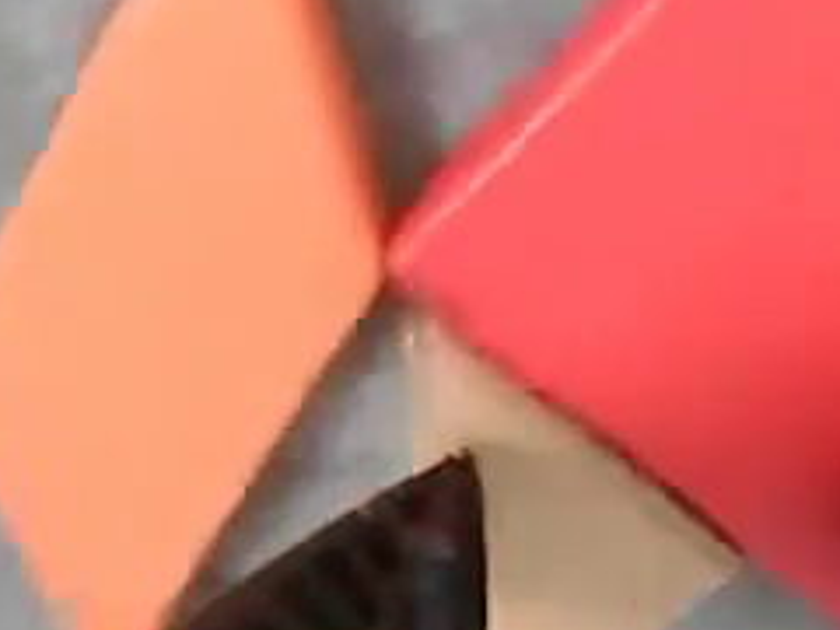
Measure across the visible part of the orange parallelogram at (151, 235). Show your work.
Real span ≈ 2.6 cm
Opposite edges: (33, 172), (348, 340)
Apparent span = √((348 − 33)² + (340 − 172)²) = 357 px
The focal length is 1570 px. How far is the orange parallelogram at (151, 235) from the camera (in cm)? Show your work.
Distance from the camera = focal length × real span / apparent span = 1570 × 2.6 / 357 = 11.4 cm
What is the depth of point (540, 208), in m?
0.116
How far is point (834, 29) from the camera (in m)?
0.109
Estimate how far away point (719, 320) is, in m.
0.121
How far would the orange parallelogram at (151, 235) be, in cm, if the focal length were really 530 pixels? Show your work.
Distance from the camera = focal length × real span / apparent span = 530 × 2.6 / 357 = 3.9 cm
